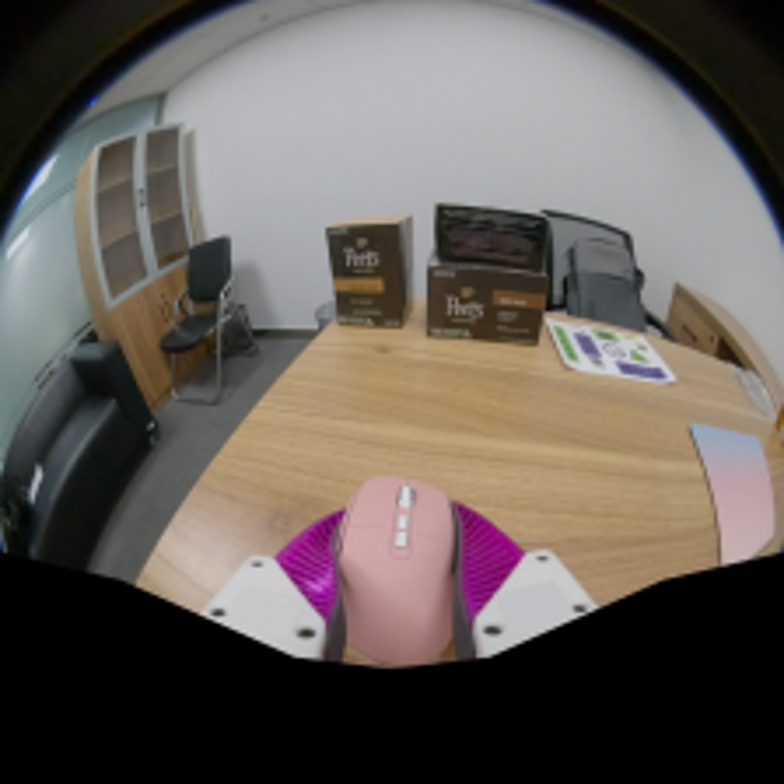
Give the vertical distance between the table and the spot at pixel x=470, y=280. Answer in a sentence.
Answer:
Measured up from the table, the spot at pixel x=470, y=280 is at 8.3 centimeters.
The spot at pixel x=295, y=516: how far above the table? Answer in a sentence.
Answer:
Relative to the table, the height of the spot at pixel x=295, y=516 is 0.0 centimeters.
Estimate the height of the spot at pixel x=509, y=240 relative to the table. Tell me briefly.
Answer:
The spot at pixel x=509, y=240 is 13.3 centimeters above the table.
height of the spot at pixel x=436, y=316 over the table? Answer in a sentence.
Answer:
Measured up from the table, the spot at pixel x=436, y=316 is at 3.2 centimeters.
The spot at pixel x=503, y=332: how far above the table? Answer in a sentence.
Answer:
Measured up from the table, the spot at pixel x=503, y=332 is at 1.7 centimeters.
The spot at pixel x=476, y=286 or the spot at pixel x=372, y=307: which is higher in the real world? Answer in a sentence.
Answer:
Of the spot at pixel x=476, y=286 and the spot at pixel x=372, y=307, the spot at pixel x=476, y=286 is higher.
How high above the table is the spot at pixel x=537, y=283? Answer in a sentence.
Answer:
Measured up from the table, the spot at pixel x=537, y=283 is at 8.6 centimeters.
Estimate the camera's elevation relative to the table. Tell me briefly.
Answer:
The lens's height over the table is 19.0 centimeters.
